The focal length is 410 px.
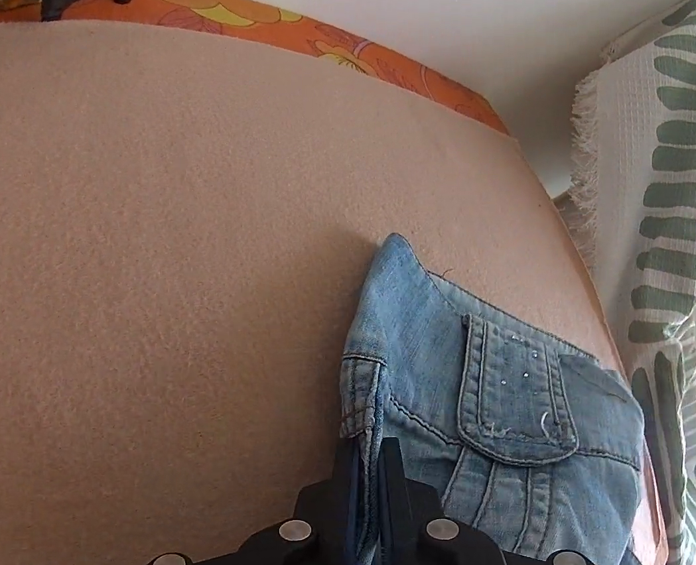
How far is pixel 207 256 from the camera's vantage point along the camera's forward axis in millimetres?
148

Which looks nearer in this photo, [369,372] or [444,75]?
[369,372]

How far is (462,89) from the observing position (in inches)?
18.19

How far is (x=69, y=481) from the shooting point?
3.34 inches

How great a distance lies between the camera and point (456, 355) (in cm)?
16.0

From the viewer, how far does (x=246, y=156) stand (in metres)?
0.18

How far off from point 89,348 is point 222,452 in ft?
0.18

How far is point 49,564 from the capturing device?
2.70 inches

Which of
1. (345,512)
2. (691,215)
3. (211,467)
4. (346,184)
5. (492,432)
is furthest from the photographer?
(691,215)

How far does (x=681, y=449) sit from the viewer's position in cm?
35.6

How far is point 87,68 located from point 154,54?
0.04m

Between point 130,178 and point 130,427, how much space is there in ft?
0.31

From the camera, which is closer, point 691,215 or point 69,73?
point 69,73

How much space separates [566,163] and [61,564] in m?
0.66

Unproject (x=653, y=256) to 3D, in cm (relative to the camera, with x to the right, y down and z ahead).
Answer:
(38.3, -4.9, 41.1)

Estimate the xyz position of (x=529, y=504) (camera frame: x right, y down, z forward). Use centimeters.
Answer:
(6.8, 8.1, 12.4)

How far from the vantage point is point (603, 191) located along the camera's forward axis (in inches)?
16.66

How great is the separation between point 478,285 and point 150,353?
198mm

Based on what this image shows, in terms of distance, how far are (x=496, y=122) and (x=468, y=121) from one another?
0.360 feet

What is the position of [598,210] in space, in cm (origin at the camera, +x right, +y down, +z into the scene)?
(30.4, -10.0, 43.0)

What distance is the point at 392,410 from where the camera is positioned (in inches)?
5.04

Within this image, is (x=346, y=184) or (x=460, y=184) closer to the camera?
(x=346, y=184)

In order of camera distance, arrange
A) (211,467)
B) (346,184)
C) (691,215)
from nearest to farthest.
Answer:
(211,467) → (346,184) → (691,215)
